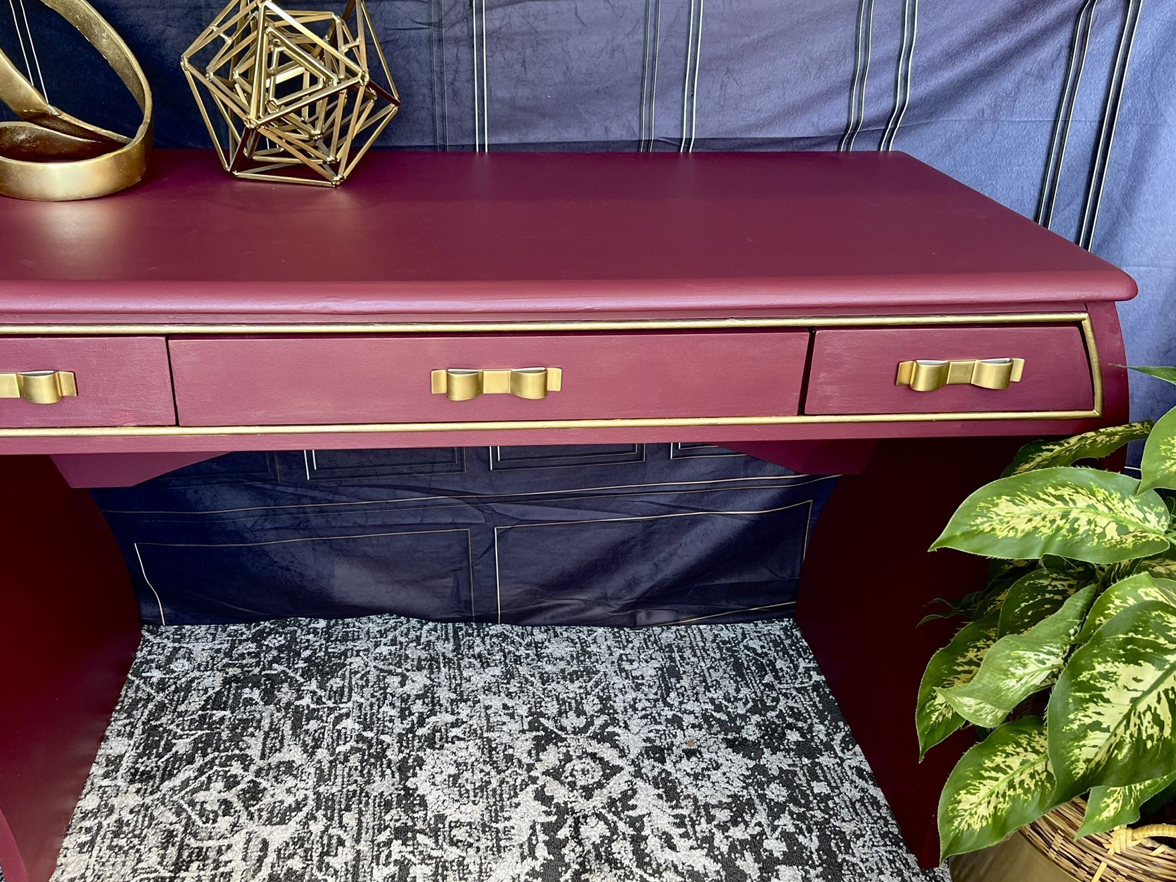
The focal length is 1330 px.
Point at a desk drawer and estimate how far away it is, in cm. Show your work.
Pixel: (416, 357)
Edges: (175, 384), (799, 374)
Apparent size = sqrt((799 - 175)^2 + (384 - 374)^2) = 624 px
Real size: about 54.9 cm
Distance = focal length * real size / apparent size = 1330 * 54.9 / 624 = 117.0 cm
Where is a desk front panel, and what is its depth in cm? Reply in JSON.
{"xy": [426, 353], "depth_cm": 115.2}
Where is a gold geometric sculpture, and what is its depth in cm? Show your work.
Pixel: (291, 82)
Edges: (229, 6), (355, 164)
Apparent size = sqrt((355 - 229)^2 + (164 - 6)^2) = 202 px
Real size: about 20.7 cm
Distance = focal length * real size / apparent size = 1330 * 20.7 / 202 = 136.3 cm
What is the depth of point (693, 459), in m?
1.700
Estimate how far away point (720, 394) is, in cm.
119.0
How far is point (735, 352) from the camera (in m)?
1.173
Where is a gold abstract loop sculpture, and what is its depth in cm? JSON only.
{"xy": [45, 127], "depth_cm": 141.5}
